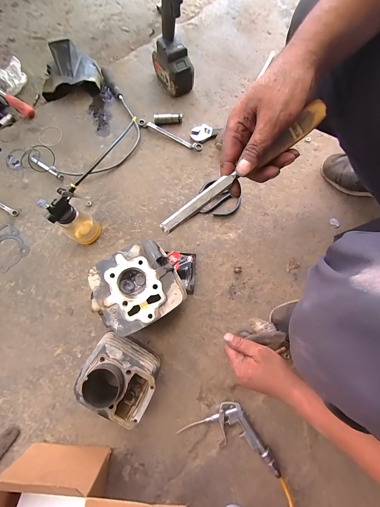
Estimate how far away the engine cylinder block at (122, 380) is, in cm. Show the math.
Edges: (136, 342), (99, 415)
True span ≈ 16.4 cm
Span in pixels = sqrt((136 - 99)^2 + (415 - 342)^2) = 82 px
Focal length ≈ 220 px
Depth = focal length * true span / span in pixels = 220 * 16.4 / 82 = 44.0 cm
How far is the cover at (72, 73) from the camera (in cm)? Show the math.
Edges: (60, 39), (60, 98)
True span ≈ 16.4 cm
Span in pixels = 98 - 39 = 59 px
Depth = focal length * true span / span in pixels = 220 * 16.4 / 59 = 61.2 cm
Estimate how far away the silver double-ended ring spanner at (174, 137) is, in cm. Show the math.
Edges: (138, 121), (202, 150)
True span ≈ 18.8 cm
Span in pixels = sqrt((202 - 138)^2 + (150 - 121)^2) = 70 px
Depth = focal length * true span / span in pixels = 220 * 18.8 / 70 = 59.1 cm
